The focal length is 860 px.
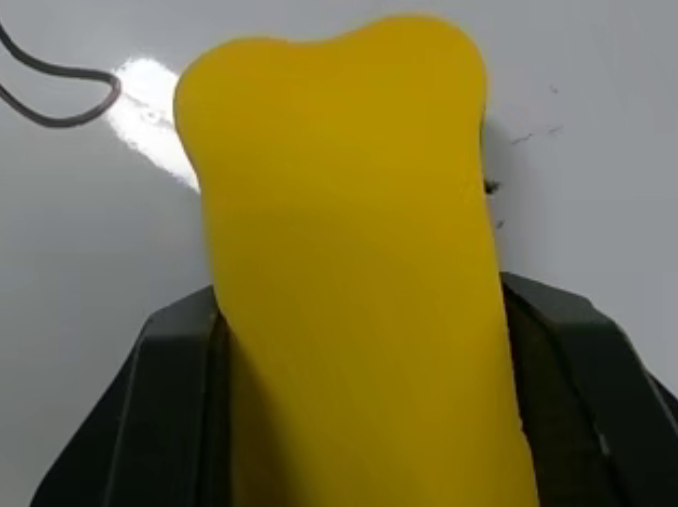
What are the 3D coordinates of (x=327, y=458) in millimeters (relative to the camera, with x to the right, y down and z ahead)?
(-1, 20, 84)

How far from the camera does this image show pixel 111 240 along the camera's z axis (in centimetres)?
12.2

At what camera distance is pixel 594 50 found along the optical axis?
0.394ft

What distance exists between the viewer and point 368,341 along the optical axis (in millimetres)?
86

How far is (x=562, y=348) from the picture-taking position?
7.9cm

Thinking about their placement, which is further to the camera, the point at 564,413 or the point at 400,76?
the point at 400,76

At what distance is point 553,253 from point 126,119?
65 millimetres

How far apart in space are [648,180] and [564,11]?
27 millimetres

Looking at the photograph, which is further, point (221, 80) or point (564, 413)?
point (221, 80)

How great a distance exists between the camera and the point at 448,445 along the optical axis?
8.3cm

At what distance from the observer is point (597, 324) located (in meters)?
0.082

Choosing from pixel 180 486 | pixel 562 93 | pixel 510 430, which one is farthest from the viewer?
pixel 562 93

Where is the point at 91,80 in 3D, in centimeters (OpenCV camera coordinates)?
(-3.8, -2.7, 12.9)

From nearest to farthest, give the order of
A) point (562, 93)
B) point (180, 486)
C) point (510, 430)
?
point (180, 486)
point (510, 430)
point (562, 93)

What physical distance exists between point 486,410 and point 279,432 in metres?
0.020

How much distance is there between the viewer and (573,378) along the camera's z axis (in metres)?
0.076

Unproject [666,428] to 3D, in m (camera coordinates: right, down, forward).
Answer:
(0.026, 0.014, 0.070)

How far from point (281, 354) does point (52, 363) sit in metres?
0.048

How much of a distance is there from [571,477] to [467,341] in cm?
1.7

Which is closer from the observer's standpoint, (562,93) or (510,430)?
(510,430)

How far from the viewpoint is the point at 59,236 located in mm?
124

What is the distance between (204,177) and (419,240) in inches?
0.97

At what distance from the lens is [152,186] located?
0.124 meters
